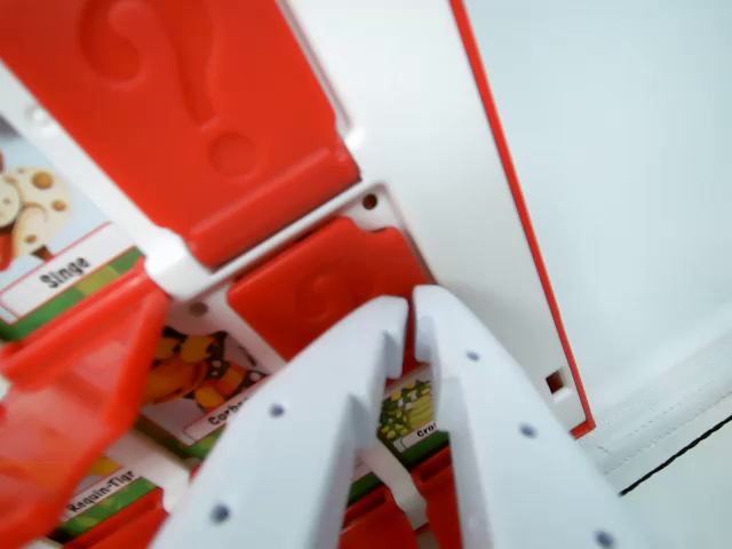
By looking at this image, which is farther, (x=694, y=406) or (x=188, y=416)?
(x=694, y=406)

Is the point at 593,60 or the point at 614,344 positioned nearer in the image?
the point at 593,60

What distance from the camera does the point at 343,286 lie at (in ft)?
0.21

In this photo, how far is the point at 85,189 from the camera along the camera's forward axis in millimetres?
50

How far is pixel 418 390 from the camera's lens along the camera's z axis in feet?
0.30

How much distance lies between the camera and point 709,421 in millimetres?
112

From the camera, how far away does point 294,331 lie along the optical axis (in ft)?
0.22

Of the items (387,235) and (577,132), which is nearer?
(387,235)

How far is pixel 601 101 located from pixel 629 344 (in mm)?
65

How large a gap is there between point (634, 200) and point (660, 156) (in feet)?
0.04

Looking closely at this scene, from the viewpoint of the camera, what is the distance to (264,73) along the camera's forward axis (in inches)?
1.87

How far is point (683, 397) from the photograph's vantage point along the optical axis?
0.11m

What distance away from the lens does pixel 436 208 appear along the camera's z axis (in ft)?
0.20

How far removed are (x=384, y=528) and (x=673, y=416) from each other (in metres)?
0.09

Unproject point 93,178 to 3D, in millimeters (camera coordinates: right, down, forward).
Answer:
(-34, -10, 50)

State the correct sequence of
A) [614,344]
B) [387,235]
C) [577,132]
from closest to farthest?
1. [387,235]
2. [577,132]
3. [614,344]

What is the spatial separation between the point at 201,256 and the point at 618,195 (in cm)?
9.2

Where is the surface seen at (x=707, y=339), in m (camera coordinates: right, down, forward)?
(0.096, 0.022, 0.111)

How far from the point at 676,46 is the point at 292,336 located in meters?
0.10

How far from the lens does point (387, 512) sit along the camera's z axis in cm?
9.6

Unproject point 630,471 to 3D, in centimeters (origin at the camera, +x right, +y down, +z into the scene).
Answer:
(7.4, 6.0, 11.1)

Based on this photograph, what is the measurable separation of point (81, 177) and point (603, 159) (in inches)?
3.87

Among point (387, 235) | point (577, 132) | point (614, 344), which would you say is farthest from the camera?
point (614, 344)
